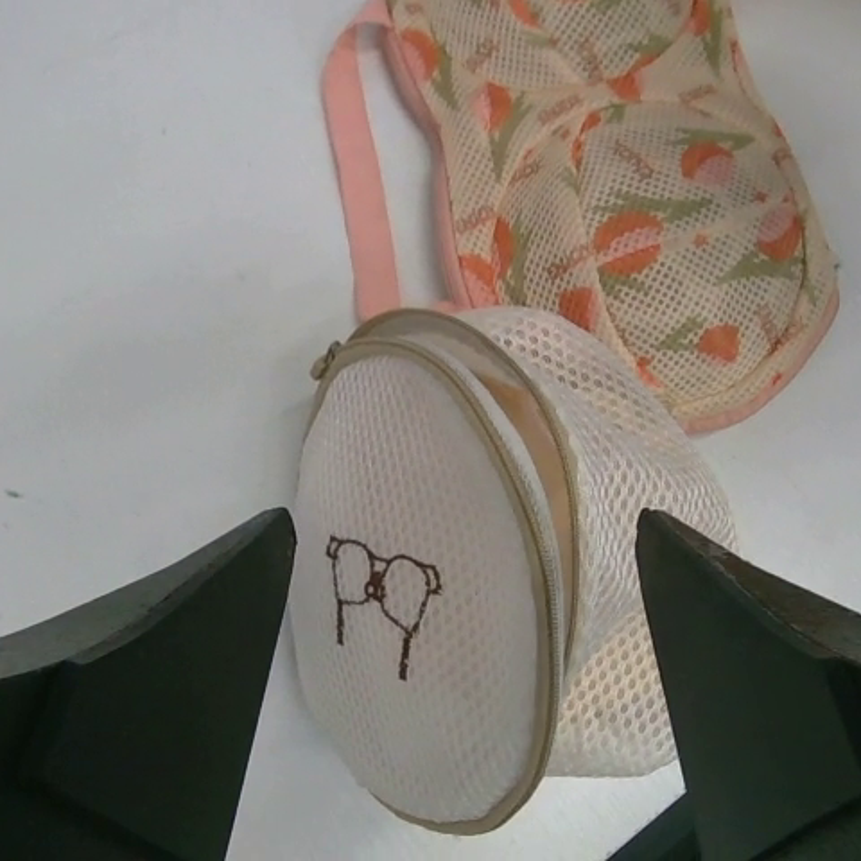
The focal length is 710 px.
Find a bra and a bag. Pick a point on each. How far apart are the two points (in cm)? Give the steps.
Bra: pixel (619, 187), depth ~ 30.1 cm
Bag: pixel (488, 456), depth ~ 18.5 cm
Difference across the image ~ 12.8 cm
Depth difference = 30.1 - 18.5 = 11.6 cm
Straight-line distance = sqrt(difference across the image**2 + depth difference**2) = sqrt(12.8**2 + 11.6**2) = 17.3 cm
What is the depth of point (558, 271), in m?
0.30
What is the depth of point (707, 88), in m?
0.33
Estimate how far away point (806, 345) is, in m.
0.32
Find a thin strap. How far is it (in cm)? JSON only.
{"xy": [348, 124], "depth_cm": 34.5}
